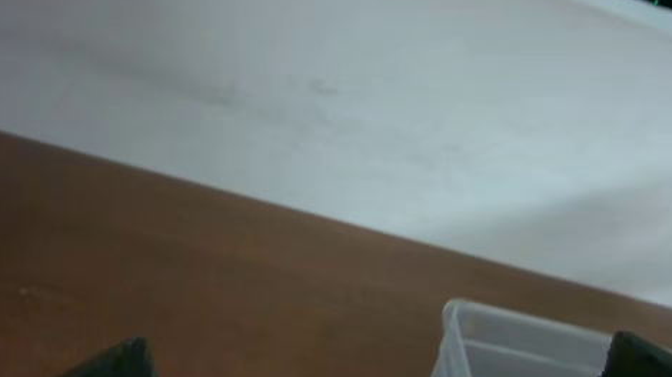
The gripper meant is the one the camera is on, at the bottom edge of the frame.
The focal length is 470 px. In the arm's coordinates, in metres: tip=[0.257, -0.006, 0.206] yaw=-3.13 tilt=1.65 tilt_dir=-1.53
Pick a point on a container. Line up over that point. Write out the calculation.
Container: pixel (458, 344)
Going straight down, the gripper lands: below the image
Error right in the image ~ 0.090 m
Error up in the image ~ 0.180 m
Image right, in the arm's axes = (cos(yaw), sin(yaw)) = (cos(-3.13), sin(-3.13)) = (-1.000, -0.012)
Image up, in the arm's axes = (-sin(yaw), cos(yaw)) = (0.012, -1.000)
Move = error right * image right + error up * image up = 0.090 * (-1.000, -0.012) + 0.180 * (0.012, -1.000) = (-0.088, -0.181) m
New position = tip + move = (0.257, -0.006) + (-0.088, -0.181) = (0.169, -0.187) m
Length of the move = sqrt((-0.088)**2 + (-0.181)**2) = 0.201 m
Lined up before the move (within 0.02 m)? 0.201 >= 0.02, so no
